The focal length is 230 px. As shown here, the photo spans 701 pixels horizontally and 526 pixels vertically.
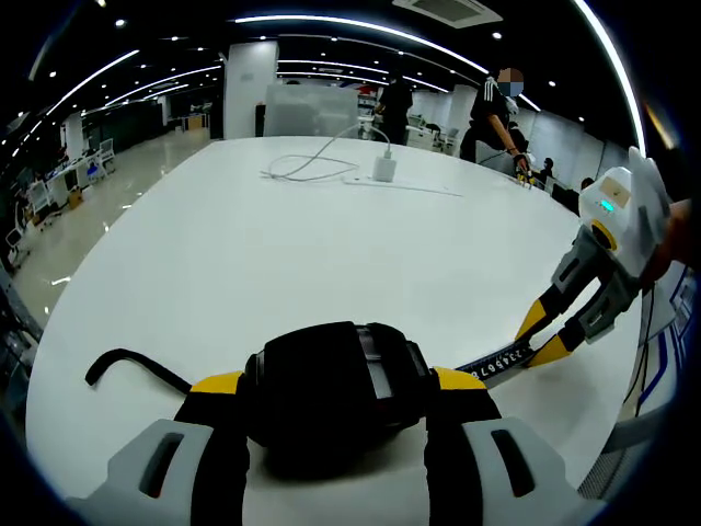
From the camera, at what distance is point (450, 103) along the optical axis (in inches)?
190.05

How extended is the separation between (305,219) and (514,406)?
0.32 meters

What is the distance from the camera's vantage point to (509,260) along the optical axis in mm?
307

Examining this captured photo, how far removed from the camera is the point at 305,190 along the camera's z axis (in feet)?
1.28

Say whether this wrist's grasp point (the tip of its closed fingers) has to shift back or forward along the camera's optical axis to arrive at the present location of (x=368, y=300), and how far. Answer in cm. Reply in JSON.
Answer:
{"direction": "forward", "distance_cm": 9.5}

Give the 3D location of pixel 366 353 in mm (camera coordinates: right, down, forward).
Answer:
(7, 30, 76)

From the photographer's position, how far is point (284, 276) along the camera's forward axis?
0.22 m

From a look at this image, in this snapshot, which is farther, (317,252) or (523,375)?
(317,252)

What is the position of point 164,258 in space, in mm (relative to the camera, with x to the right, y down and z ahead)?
(-214, -11, 214)

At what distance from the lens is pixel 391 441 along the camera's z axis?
0.376 ft

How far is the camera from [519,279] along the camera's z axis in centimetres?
26.9

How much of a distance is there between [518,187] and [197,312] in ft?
4.31

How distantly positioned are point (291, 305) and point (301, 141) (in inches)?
30.33

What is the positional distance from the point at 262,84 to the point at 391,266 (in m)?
5.00

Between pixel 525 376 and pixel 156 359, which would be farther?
pixel 525 376

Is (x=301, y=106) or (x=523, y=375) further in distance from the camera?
(x=301, y=106)

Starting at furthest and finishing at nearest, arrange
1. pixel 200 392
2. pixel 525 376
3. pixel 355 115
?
pixel 355 115 → pixel 525 376 → pixel 200 392

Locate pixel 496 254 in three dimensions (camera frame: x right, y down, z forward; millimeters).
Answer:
(239, -20, 312)

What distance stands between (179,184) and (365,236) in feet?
1.39

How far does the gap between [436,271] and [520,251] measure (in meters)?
0.23

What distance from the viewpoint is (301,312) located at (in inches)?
7.49

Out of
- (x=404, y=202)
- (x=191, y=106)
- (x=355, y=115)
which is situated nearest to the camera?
(x=404, y=202)

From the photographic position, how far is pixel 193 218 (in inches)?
11.23

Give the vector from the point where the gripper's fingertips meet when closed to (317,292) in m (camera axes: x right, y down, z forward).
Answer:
(-0.030, -0.036, 0.095)

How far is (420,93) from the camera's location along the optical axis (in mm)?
5121

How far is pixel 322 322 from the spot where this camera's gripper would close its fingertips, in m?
0.07

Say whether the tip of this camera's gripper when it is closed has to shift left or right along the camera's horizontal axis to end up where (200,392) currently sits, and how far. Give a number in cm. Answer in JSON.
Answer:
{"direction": "left", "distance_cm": 6.5}
